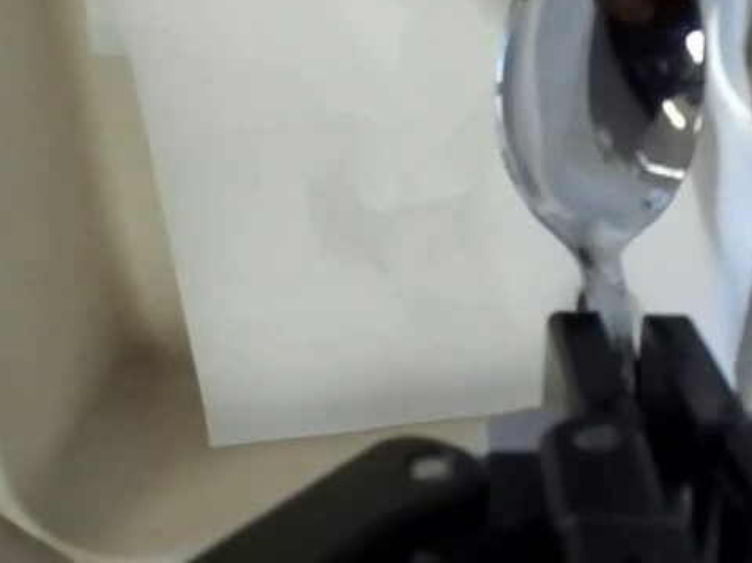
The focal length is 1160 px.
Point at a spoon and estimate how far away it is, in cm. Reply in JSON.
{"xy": [595, 108], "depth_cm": 17.5}
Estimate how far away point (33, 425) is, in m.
0.234
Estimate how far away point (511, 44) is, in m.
0.177
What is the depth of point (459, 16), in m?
0.194
